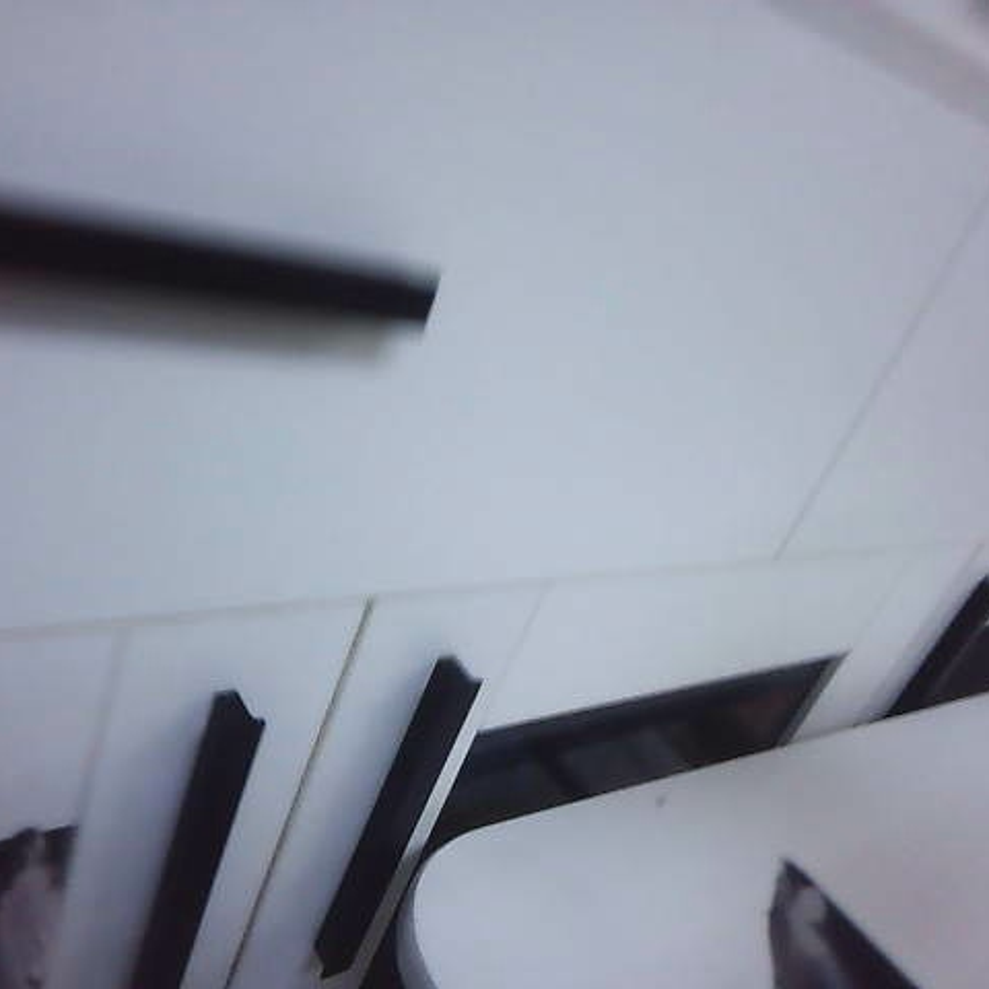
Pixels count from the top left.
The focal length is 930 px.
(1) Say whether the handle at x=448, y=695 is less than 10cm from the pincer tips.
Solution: No.
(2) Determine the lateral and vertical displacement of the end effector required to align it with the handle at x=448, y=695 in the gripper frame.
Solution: 0.6cm left, 12.1cm down.
